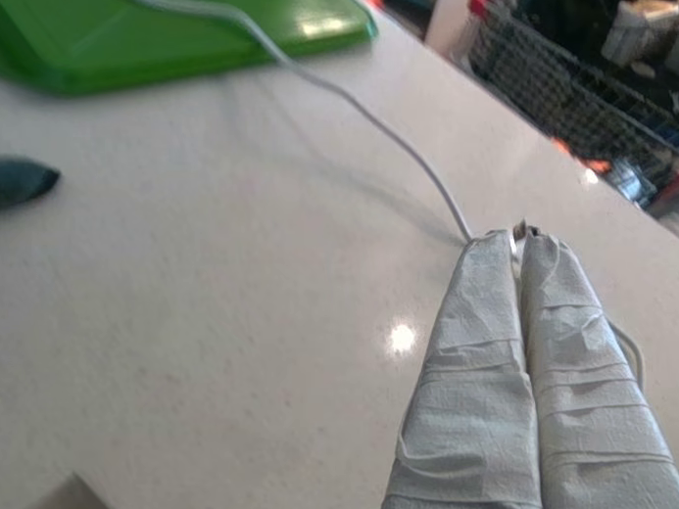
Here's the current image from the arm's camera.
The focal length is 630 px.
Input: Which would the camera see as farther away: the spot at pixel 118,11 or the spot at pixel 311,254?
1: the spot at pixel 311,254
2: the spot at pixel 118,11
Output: 2
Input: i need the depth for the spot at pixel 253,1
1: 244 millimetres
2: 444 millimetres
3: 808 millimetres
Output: 3
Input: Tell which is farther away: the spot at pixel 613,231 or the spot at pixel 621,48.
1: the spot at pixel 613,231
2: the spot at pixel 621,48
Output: 2
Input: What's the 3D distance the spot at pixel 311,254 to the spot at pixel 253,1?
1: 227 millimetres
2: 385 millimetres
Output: 2
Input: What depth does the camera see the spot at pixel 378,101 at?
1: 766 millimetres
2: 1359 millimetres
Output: 1
